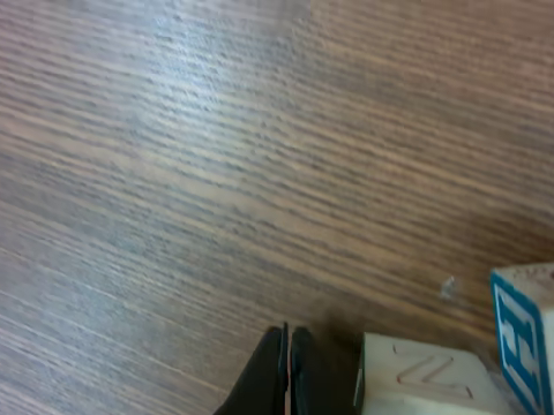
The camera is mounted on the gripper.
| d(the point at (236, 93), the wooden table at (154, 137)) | 3.0 centimeters |
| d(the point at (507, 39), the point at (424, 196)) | 4.5 centimeters |
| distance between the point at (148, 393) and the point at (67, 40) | 11.9 centimeters |
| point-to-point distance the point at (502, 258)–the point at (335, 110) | 6.0 centimeters |
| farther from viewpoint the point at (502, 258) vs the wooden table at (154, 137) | The wooden table at (154, 137) |
